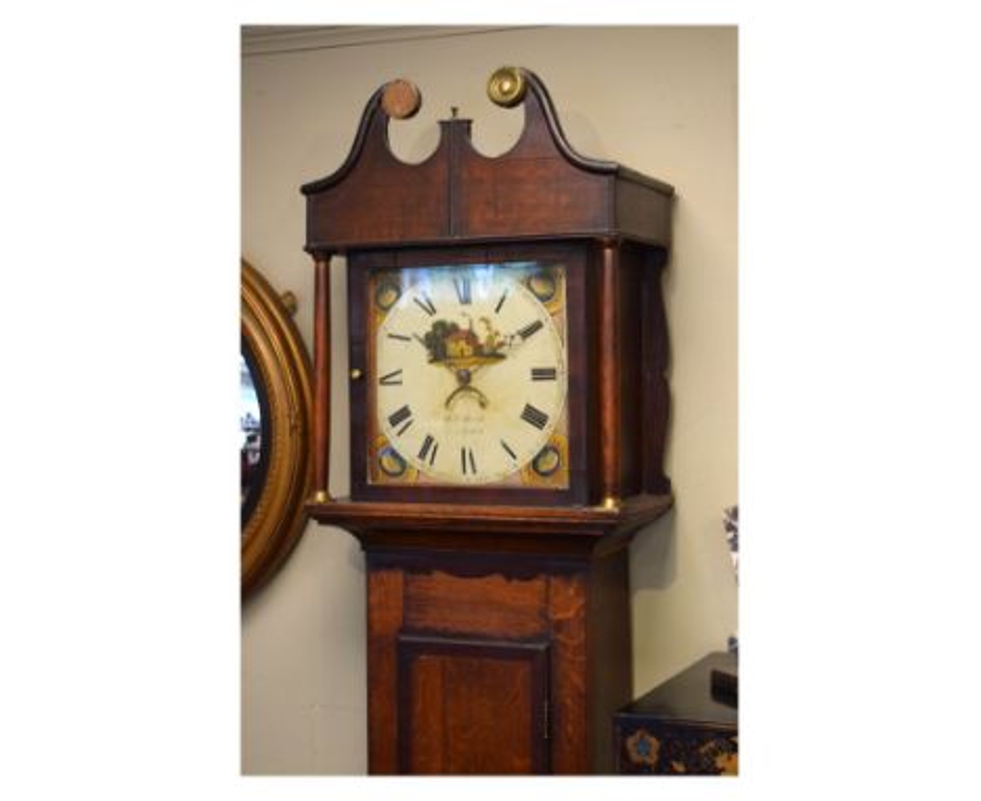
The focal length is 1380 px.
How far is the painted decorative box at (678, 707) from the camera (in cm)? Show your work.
Opposite edges: (713, 651), (713, 775)
Real size ≈ 21.2 cm
Size in pixels = 775 − 651 = 124 px
Depth = focal length × real size ÷ size in pixels = 1380 × 21.2 ÷ 124 = 235.9 cm
